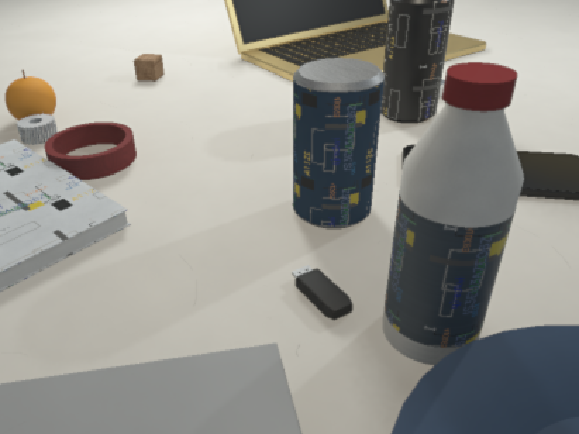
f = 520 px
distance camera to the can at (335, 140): 382 millimetres
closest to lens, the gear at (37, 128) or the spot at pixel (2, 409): The spot at pixel (2, 409)
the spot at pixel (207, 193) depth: 477 millimetres
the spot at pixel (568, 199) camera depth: 465 millimetres
